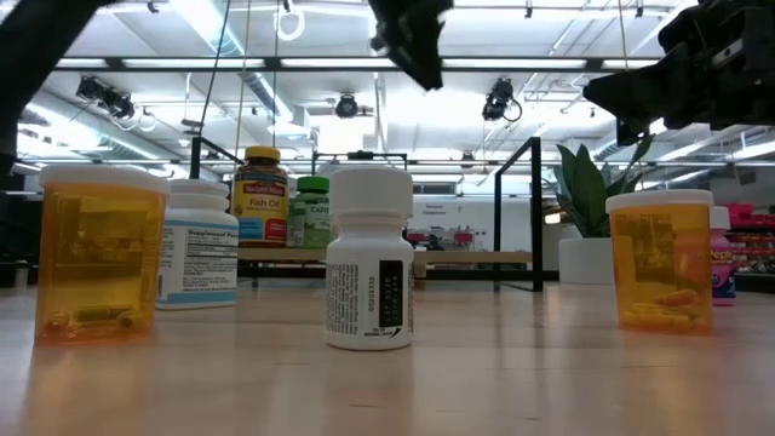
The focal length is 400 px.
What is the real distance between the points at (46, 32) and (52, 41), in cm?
1.3
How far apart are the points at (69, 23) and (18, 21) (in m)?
0.040
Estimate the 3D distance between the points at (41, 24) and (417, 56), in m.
0.384
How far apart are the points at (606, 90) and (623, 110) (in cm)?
3.9
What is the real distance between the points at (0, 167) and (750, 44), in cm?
67.8
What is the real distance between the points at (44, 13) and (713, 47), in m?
0.635
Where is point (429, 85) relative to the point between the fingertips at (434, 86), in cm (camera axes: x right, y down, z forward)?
-0.5, -0.6, 1.5
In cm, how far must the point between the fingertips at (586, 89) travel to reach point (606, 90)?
1.9
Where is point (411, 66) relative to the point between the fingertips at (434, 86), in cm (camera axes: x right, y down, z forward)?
-3.0, -2.9, 0.5
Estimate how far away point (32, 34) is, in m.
0.383
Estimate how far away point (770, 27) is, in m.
0.293
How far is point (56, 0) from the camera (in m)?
0.390
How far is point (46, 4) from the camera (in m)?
0.388
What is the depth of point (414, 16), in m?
0.408
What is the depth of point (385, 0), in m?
0.463
